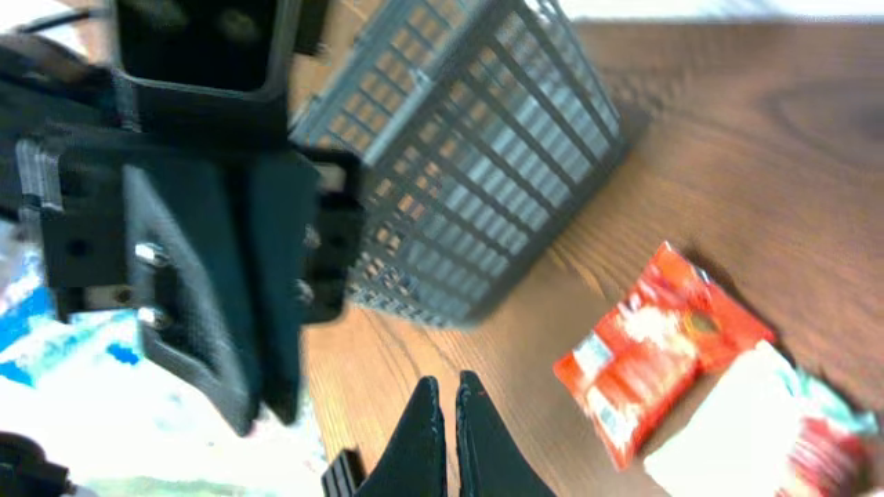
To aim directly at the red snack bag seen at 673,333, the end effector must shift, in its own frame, down.
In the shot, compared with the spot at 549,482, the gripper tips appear higher.
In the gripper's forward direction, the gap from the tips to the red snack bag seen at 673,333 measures 24 cm.
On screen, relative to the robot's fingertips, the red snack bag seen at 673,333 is higher.
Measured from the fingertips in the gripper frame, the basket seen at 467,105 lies 2 cm to the right, 2 cm up and 34 cm forward.
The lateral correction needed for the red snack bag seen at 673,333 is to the right.
